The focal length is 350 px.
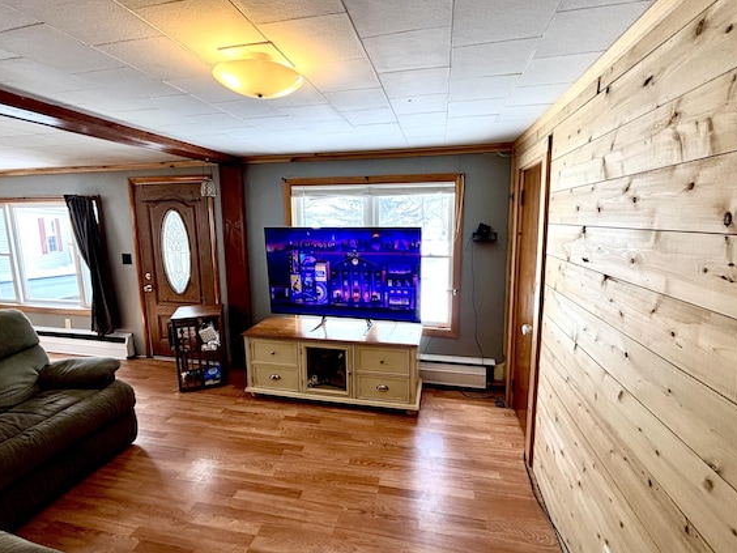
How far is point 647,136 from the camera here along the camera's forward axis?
1.08 metres

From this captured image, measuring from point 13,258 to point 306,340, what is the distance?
4521 millimetres

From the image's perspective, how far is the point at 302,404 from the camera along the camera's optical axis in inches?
126

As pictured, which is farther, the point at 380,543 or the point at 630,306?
the point at 380,543

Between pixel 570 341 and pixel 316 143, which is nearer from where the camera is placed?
pixel 570 341

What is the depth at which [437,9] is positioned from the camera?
1088 millimetres

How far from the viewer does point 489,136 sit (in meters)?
2.83

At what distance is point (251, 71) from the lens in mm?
1303

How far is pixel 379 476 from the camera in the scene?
2290mm

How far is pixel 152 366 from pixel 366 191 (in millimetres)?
3247

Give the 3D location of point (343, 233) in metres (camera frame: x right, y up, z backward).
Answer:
(-0.23, 0.39, -3.09)

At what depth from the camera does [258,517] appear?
199cm

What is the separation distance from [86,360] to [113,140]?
1665mm

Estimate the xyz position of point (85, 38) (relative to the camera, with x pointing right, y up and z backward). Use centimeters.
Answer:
(-102, 86, -124)

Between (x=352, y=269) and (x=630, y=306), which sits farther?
(x=352, y=269)

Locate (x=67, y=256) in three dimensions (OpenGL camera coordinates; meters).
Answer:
(-3.96, 0.26, -4.56)

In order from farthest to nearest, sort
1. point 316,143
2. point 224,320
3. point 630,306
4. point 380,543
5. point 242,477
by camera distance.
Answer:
point 224,320, point 316,143, point 242,477, point 380,543, point 630,306

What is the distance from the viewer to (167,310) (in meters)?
4.20

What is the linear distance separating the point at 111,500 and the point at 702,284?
118 inches

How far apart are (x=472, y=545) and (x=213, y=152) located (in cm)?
361

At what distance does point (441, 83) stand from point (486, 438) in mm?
2475

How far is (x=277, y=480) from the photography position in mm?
2267

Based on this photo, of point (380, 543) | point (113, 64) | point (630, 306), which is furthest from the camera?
point (380, 543)
